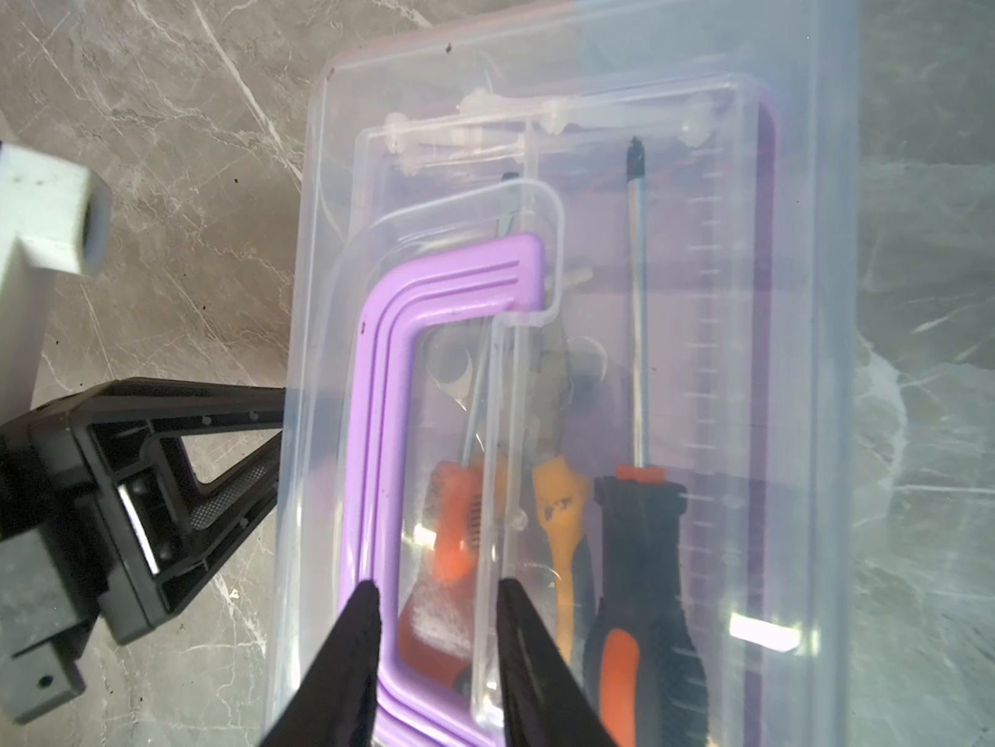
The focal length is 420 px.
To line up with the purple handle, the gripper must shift right.
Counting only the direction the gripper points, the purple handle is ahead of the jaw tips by 0.048 m.
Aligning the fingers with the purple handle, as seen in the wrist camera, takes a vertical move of 0.055 m up.
